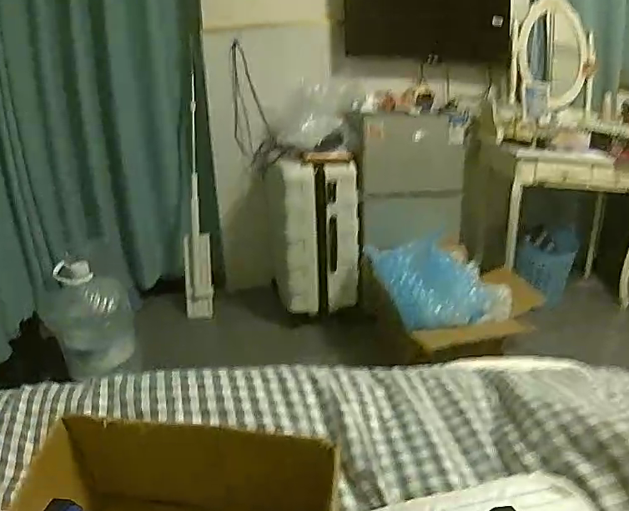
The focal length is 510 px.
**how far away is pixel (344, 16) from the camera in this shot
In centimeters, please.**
It's 192.6 cm away.

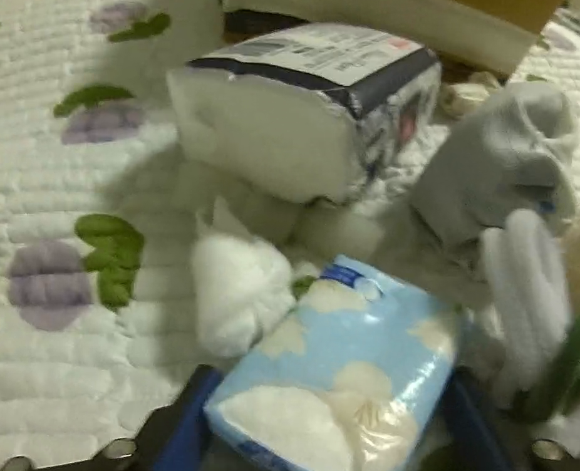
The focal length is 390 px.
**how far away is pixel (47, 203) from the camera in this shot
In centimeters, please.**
It's 16.1 cm away.

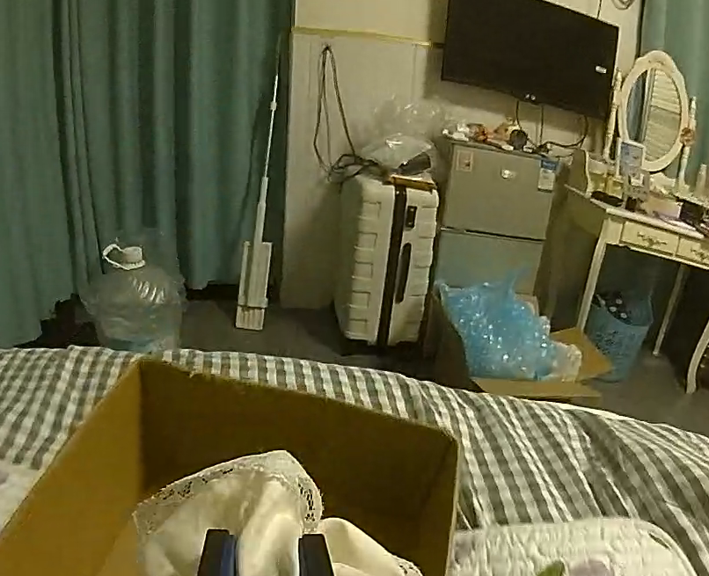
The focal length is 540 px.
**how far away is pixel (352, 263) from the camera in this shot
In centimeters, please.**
It's 190.2 cm away.

